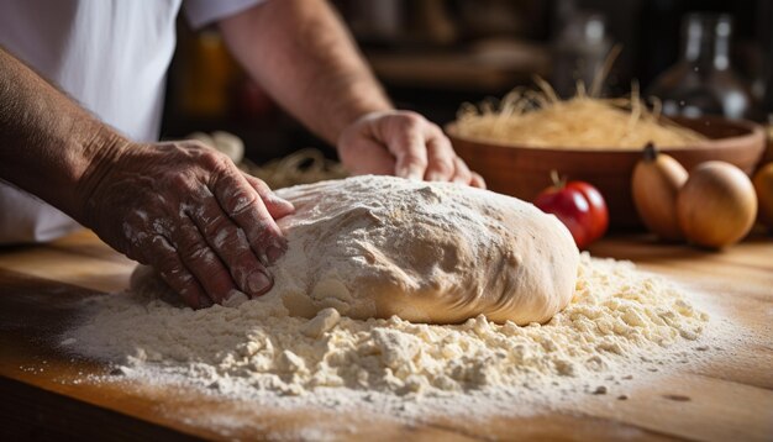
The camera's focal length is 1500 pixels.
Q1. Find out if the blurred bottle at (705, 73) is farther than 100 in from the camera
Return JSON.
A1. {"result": false}

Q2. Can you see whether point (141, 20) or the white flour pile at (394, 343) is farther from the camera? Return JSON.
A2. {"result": "point (141, 20)"}

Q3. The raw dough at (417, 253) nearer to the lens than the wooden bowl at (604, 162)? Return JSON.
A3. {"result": true}

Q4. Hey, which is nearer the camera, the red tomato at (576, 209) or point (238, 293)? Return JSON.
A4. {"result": "point (238, 293)"}

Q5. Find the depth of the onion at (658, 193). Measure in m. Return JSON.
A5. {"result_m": 1.508}

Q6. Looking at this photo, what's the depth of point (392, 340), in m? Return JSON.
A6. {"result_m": 1.145}

